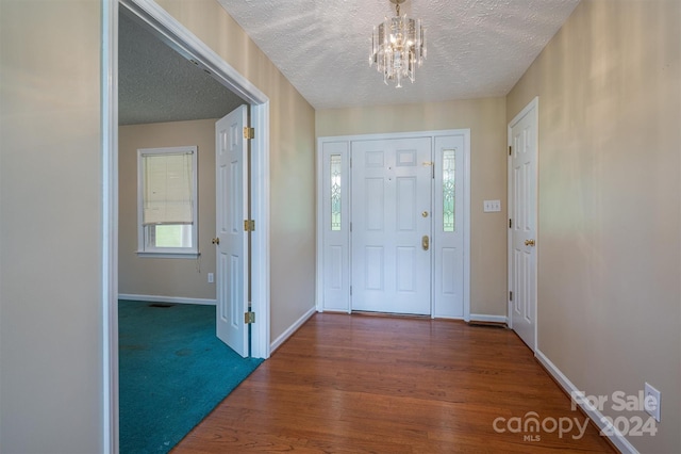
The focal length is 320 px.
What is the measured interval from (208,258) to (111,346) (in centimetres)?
306

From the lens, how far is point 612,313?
5.29ft

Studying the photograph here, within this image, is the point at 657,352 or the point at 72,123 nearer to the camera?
the point at 72,123

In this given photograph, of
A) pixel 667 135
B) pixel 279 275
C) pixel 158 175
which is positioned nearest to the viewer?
pixel 667 135

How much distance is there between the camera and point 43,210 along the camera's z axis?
103 cm

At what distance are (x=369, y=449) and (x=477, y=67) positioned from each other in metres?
2.90

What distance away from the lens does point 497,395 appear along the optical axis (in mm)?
2018

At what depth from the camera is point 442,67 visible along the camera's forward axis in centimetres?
271

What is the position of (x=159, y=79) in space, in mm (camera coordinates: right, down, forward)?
(-1657, -1346, 2910)

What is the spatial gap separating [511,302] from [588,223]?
1.68 metres

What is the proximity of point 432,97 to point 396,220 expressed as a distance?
4.46ft

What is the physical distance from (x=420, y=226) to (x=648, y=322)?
2270mm

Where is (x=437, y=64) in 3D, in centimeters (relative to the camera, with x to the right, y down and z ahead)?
(81, -135, 265)

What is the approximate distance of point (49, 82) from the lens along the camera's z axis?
104 cm

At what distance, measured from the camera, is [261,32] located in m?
2.23

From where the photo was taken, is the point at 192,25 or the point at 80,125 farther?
the point at 192,25

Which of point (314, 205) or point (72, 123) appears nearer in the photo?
point (72, 123)

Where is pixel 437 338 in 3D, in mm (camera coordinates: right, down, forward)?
(911, 1041, 2982)

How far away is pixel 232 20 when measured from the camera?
6.80 ft

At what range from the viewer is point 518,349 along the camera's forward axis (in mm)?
2744

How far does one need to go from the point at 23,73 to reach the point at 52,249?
552 millimetres

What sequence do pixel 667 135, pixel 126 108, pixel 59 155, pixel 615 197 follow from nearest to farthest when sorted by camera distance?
pixel 59 155 < pixel 667 135 < pixel 615 197 < pixel 126 108

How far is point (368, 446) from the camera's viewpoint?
1.59 m
